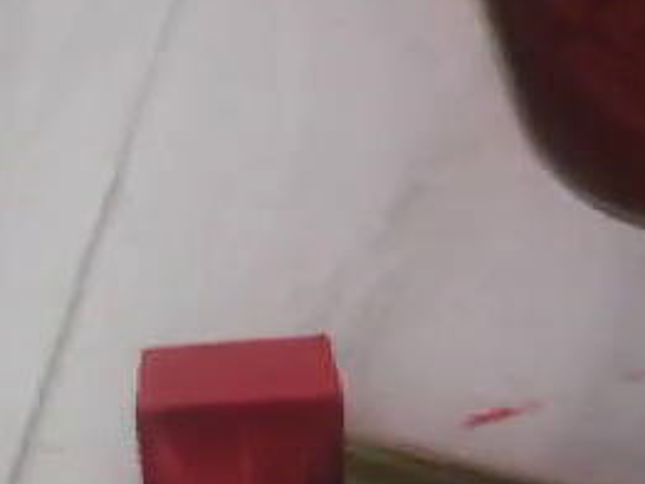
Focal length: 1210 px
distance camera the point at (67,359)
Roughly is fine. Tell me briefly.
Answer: Roughly 215 mm from the viewpoint.
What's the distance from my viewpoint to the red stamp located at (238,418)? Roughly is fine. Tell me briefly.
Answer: The depth is 111 mm.
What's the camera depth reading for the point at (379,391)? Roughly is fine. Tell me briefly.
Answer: I'd estimate 198 mm.
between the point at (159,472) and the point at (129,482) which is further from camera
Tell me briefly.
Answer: It's the point at (129,482).
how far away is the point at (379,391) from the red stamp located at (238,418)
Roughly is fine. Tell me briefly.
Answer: roughly 89 mm
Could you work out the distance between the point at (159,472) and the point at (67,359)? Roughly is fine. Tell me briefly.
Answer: 108 mm
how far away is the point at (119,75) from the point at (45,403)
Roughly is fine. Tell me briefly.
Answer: 60 mm
